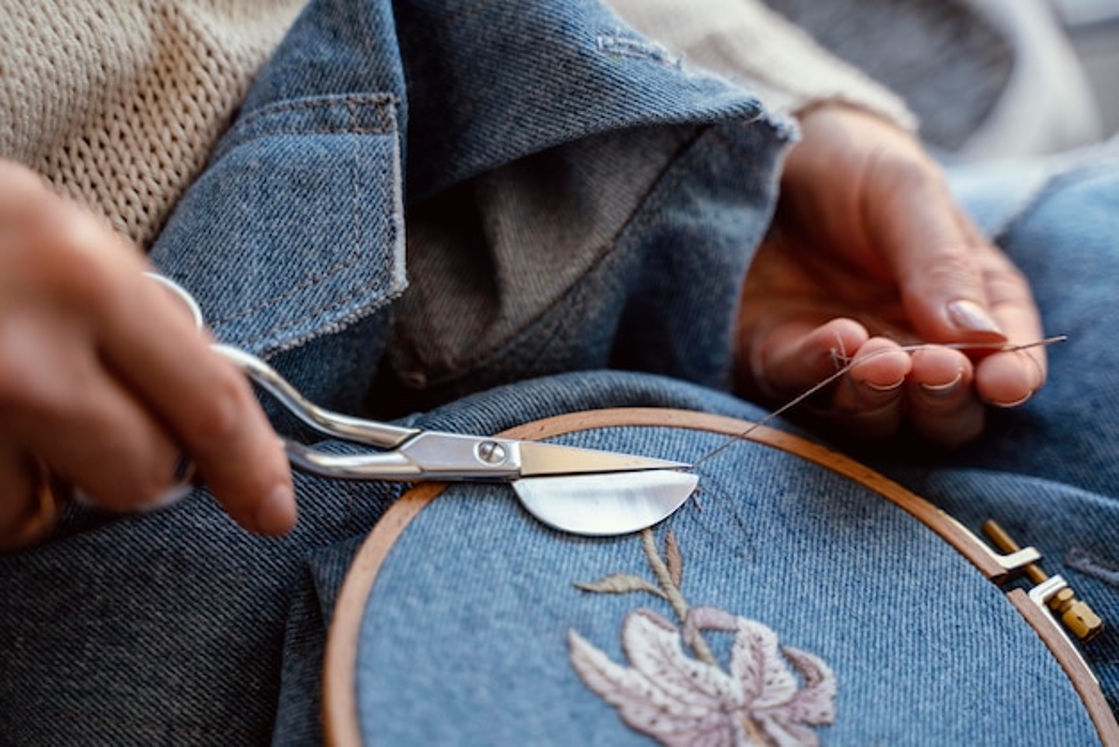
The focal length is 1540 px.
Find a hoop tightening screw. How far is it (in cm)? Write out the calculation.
Pixel: (1060, 599)
Edge pixels: (984, 522), (1096, 635)
Size in the image = √((1096 − 984)² + (635 − 522)²) = 159 px
Physical size ≈ 3.7 cm
Distance from the camera = focal length × physical size / size in the image = 1540 × 3.7 / 159 = 35.8 cm
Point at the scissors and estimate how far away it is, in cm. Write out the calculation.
Pixel: (476, 456)
Edge pixels: (149, 274), (674, 510)
Size in the image = √((674 − 149)² + (510 − 274)²) = 576 px
Physical size ≈ 12.3 cm
Distance from the camera = focal length × physical size / size in the image = 1540 × 12.3 / 576 = 32.9 cm
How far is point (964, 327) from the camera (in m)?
0.40
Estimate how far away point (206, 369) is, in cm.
27.5
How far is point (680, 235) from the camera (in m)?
0.39
